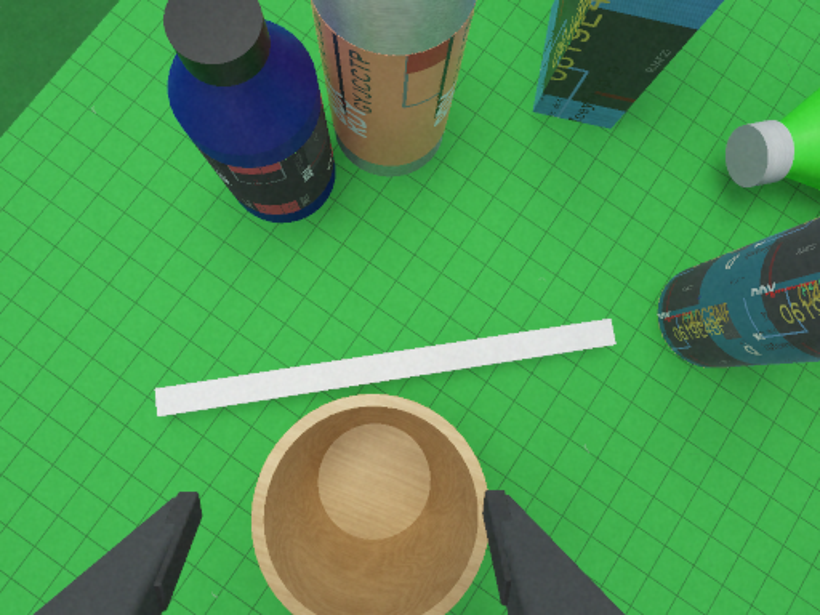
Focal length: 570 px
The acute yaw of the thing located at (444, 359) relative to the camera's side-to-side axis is 9 deg.
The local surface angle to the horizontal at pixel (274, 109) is 59 deg.
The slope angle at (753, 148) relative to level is 90 deg.
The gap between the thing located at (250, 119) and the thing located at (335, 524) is 9.4 centimeters.
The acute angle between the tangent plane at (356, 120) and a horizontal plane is 90 deg.
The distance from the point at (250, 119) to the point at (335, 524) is 18.5 centimeters.
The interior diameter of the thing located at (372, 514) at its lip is 7.6 centimeters.
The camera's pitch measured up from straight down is 9 deg.
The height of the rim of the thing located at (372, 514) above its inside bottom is 7.5 centimeters.
